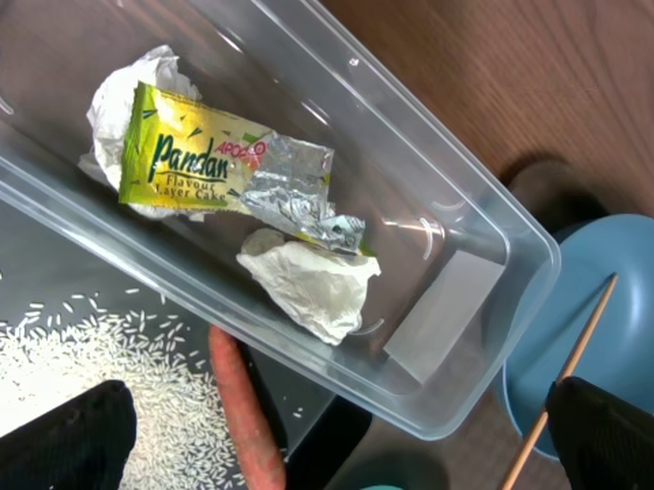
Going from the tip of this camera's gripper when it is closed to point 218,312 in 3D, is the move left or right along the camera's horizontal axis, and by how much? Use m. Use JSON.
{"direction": "left", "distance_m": 0.050}

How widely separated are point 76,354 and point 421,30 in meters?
0.303

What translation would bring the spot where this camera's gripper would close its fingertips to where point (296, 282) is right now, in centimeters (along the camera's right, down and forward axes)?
(-1.9, -1.2, 16.6)

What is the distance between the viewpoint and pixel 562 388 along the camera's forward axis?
3.60 inches

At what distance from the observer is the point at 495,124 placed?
332 millimetres

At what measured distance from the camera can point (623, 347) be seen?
0.398 meters

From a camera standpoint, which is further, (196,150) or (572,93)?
(572,93)

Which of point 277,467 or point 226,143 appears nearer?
point 226,143

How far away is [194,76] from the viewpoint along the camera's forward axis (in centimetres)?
26.0

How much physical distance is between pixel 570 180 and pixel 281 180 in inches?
10.01

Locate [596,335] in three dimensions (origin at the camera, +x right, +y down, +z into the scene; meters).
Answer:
(0.246, 0.083, 0.395)

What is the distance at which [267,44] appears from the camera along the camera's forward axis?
0.263m

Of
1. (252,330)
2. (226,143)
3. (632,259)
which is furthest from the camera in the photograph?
(632,259)

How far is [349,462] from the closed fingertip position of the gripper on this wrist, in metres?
0.276

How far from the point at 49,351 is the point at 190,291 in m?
0.116

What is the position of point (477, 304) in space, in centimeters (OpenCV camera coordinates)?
(9.5, 3.8, 27.7)

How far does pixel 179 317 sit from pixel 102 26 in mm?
171

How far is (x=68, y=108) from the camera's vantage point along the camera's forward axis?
24.3 centimetres

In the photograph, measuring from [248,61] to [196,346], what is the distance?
179 millimetres

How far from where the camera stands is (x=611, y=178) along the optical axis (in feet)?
1.247

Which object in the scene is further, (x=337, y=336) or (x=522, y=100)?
(x=522, y=100)

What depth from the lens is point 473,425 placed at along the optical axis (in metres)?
0.374

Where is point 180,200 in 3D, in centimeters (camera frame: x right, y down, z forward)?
(-7.5, -2.3, 22.9)

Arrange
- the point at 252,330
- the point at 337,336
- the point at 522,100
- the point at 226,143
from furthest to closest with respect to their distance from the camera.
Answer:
1. the point at 522,100
2. the point at 337,336
3. the point at 226,143
4. the point at 252,330

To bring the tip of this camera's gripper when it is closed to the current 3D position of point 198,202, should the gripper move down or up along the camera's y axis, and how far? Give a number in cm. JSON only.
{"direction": "up", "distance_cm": 5.7}

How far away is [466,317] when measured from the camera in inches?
10.93

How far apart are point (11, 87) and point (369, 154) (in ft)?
0.682
